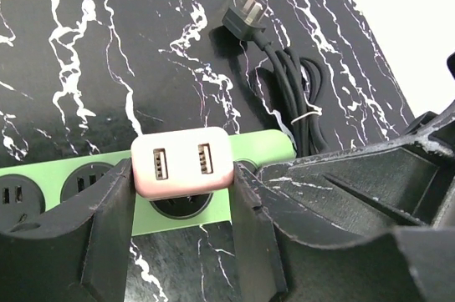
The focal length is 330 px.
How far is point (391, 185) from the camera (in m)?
0.161
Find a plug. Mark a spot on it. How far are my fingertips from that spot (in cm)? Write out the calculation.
Where the fingertips would meet: pixel (184, 173), depth ≈ 14.9 cm
Plug: pixel (179, 163), depth ≈ 13.1 cm
Ahead = object depth - fingertip depth = 13.1 - 14.9 = -1.8 cm
Right of the fingertips ≈ -0.2 cm
Down from the fingertips ≈ -0.6 cm
Straight-line distance = sqrt(ahead^2 + right^2 + down^2) = sqrt((-1.8)^2 + (-0.2)^2 + (-0.6)^2) = 1.9 cm
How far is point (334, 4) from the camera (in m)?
0.414
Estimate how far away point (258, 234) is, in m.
0.090
